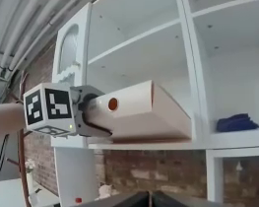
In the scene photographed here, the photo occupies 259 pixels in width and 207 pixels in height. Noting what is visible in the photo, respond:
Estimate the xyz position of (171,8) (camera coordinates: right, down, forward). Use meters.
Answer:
(0.186, -0.449, 0.622)

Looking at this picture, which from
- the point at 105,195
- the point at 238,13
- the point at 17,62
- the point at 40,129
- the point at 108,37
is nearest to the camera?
the point at 40,129

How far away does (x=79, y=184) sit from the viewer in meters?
0.71

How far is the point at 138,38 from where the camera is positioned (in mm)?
424

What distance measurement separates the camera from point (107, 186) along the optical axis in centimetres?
64.7

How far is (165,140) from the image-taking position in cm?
34.5

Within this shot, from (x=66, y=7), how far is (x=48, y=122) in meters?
1.51

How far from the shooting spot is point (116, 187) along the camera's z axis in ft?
2.60

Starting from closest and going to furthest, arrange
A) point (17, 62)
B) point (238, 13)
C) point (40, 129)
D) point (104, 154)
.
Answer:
point (40, 129) < point (238, 13) < point (104, 154) < point (17, 62)

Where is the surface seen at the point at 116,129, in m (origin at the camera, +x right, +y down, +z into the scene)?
(-0.030, 0.060, 0.339)

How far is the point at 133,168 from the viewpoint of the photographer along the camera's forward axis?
736 millimetres

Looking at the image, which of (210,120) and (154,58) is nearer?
(210,120)

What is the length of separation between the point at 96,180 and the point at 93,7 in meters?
0.91

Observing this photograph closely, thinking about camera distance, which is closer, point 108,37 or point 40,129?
point 40,129

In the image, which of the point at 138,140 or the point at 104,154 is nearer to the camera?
the point at 138,140

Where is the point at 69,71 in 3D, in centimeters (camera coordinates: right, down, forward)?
(-25.6, -13.8, 62.0)

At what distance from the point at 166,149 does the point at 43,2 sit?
1941mm

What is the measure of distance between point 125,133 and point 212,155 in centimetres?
20.2

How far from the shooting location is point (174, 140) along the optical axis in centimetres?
33.1

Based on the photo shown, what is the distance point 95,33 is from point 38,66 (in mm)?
1706

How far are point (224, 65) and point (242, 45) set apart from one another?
0.308 ft

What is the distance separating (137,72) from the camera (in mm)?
653

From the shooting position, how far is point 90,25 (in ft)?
2.02
